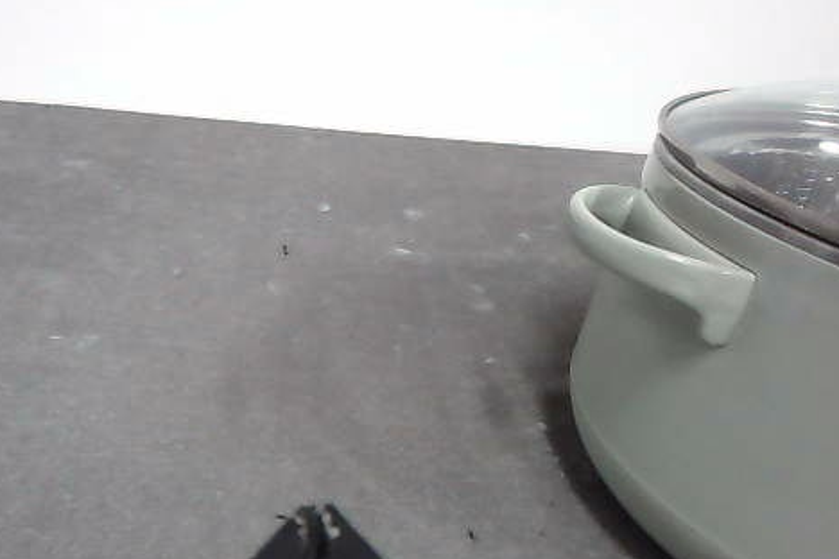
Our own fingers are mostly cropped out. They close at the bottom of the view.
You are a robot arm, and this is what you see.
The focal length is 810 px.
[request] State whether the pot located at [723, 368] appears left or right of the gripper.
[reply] right
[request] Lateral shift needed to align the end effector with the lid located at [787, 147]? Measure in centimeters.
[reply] right by 20.6 centimeters
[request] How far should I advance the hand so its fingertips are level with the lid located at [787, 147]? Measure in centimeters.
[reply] ~25.3 centimeters
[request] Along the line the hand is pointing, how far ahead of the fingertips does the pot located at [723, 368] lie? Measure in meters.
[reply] ~0.125 meters
